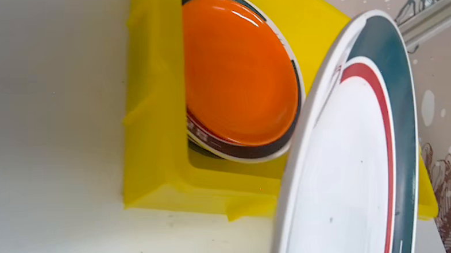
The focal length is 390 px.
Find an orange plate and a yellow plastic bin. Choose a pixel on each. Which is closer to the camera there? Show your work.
Orange plate: at (242, 81), depth: about 39.6 cm
Yellow plastic bin: at (177, 179), depth: about 23.4 cm
Comparison: 23.4 < 39.6
Answer: yellow plastic bin
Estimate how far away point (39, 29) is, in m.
0.31
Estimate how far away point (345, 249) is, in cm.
17.8
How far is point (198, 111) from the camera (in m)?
0.34
